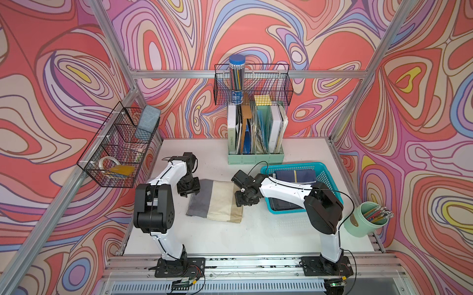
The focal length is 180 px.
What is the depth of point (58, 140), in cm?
56.1
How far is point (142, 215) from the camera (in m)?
0.490
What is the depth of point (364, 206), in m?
0.782
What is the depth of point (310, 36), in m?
0.811
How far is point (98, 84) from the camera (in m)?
0.724
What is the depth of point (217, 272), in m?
0.739
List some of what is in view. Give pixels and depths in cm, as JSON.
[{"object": "green desktop file organizer", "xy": [255, 134], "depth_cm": 94.8}, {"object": "blue lidded pencil tube", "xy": [237, 62], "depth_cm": 73.3}, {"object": "grey blue sponge block", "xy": [150, 115], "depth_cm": 82.2}, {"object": "white tape roll", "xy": [100, 167], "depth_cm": 66.4}, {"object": "yellow sticky note block", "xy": [260, 99], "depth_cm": 93.1}, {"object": "white book in organizer", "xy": [277, 119], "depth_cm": 95.3}]
